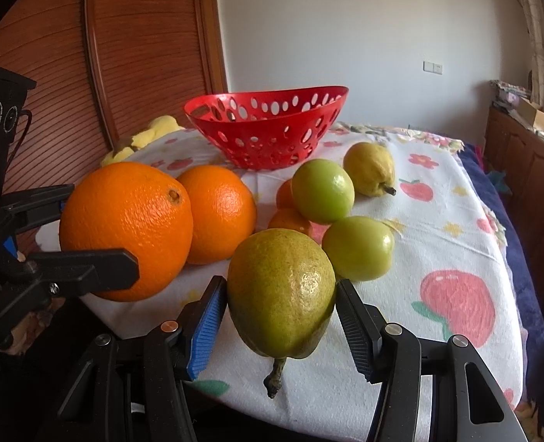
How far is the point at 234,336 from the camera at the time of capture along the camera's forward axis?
0.148 metres

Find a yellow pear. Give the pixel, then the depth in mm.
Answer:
(369, 169), 228 mm

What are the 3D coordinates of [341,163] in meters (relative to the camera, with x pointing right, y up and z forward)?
(0.100, 0.084, 0.330)

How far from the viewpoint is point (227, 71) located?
207.6 centimetres

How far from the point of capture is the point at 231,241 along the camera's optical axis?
0.564ft

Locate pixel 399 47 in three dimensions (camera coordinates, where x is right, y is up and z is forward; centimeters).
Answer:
(100.0, 139.1, 131.7)

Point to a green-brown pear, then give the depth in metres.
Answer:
(283, 295), 0.094 metres

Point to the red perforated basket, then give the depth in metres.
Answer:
(268,133), 0.252 metres

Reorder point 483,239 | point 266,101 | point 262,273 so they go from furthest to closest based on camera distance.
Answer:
point 266,101 > point 483,239 > point 262,273

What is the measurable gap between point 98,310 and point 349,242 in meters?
0.222

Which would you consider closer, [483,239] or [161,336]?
[161,336]

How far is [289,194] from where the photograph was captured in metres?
0.216

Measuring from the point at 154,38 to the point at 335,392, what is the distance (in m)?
1.301

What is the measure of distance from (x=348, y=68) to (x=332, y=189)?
202.5cm

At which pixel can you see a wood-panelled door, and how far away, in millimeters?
(132,59), 721 millimeters

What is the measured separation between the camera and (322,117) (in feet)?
0.857

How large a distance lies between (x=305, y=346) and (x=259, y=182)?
23.9 centimetres

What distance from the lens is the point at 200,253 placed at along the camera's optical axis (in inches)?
6.66

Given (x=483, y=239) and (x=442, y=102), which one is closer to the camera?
(x=483, y=239)

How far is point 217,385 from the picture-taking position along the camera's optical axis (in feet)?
0.394

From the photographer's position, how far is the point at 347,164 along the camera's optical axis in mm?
251
